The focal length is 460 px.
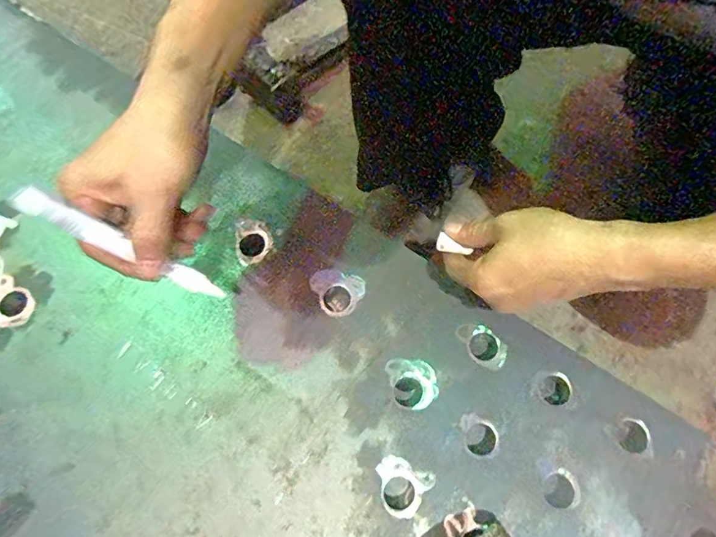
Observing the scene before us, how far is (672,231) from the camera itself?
259 mm

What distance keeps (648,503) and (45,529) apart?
46.9cm

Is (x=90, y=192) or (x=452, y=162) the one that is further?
(x=452, y=162)

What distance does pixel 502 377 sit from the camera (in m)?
0.386

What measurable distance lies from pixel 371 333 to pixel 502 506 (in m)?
0.173

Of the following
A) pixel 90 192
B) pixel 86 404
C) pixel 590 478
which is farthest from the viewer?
pixel 86 404

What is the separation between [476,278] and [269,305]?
0.645 ft

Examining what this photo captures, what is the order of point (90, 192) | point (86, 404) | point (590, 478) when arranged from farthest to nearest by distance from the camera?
1. point (86, 404)
2. point (590, 478)
3. point (90, 192)

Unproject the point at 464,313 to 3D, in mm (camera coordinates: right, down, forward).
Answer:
(97, 41, 406)

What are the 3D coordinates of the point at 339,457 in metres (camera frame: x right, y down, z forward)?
(-0.014, 0.153, 0.372)

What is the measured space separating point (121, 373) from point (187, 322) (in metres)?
0.069

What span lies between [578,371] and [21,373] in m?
0.482

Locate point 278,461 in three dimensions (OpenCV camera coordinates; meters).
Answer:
(-0.064, 0.156, 0.374)

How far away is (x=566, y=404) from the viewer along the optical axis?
1.222 ft

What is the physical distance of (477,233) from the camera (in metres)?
0.340

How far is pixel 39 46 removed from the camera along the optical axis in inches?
21.99

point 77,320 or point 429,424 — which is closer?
point 429,424

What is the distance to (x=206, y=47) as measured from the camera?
12.51 inches

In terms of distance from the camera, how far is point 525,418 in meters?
0.372

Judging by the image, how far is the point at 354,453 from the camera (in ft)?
1.221

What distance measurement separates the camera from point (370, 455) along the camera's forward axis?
371 millimetres

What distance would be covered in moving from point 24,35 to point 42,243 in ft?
0.973

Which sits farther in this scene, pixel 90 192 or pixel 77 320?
pixel 77 320
